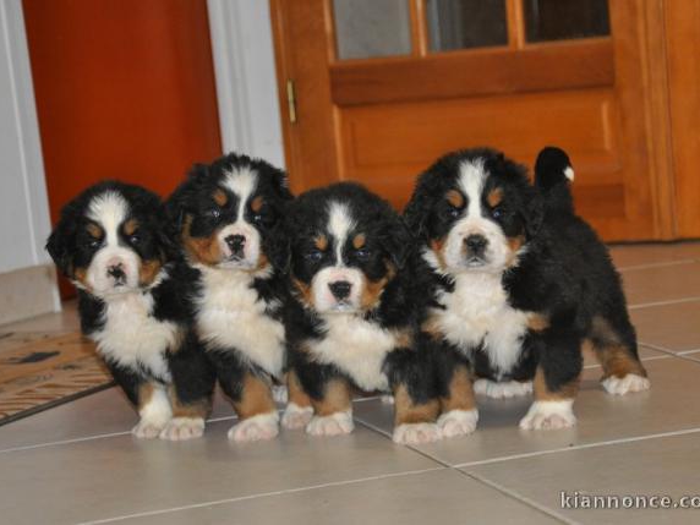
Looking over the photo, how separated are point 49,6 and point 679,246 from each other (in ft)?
10.2

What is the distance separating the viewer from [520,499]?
2481 millimetres

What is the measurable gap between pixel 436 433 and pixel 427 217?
53 centimetres

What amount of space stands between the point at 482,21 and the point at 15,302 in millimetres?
2472

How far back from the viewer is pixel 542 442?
2.88m

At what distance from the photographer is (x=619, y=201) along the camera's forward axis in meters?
5.58

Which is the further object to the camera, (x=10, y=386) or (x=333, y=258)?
(x=10, y=386)

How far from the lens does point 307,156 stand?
20.0 ft

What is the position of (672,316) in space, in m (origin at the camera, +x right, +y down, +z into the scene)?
(1.10, 0.18, 4.21)

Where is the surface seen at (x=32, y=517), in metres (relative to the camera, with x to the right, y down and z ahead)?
(-0.70, 0.56, 2.73)

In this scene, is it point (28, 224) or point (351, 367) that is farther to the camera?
point (28, 224)

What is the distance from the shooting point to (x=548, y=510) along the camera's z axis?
238 cm

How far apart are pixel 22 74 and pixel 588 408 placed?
3.32 m

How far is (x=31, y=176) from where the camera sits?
217 inches

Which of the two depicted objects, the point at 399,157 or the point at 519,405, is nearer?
the point at 519,405

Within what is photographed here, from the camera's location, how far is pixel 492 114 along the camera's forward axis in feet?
18.7

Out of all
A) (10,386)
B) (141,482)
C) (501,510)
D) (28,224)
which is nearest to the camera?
(501,510)

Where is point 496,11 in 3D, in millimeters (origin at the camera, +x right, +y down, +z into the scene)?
(668, -1145, 5622)

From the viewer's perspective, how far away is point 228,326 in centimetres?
320

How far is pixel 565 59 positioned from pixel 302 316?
9.38ft

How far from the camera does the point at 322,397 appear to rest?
125 inches

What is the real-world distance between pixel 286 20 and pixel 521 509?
4.05 m

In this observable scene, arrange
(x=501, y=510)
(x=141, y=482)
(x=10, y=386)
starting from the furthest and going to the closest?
1. (x=10, y=386)
2. (x=141, y=482)
3. (x=501, y=510)
